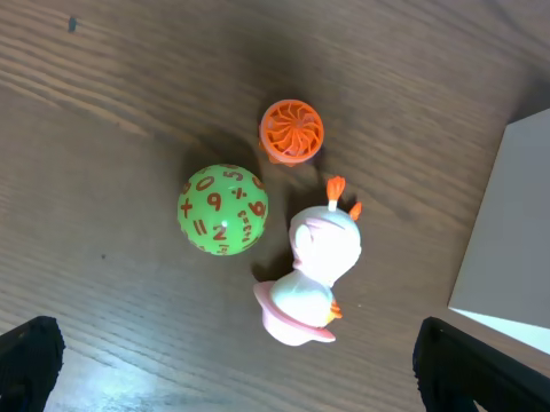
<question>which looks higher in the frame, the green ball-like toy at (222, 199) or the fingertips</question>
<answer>the green ball-like toy at (222, 199)</answer>
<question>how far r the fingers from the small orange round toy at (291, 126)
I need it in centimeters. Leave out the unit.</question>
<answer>22.9</answer>
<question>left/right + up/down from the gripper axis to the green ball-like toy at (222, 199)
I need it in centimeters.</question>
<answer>0.5 left, 3.0 down</answer>
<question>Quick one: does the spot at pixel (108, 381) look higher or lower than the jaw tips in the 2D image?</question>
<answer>lower</answer>
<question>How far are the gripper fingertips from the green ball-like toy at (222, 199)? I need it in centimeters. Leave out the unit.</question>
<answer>15.1</answer>
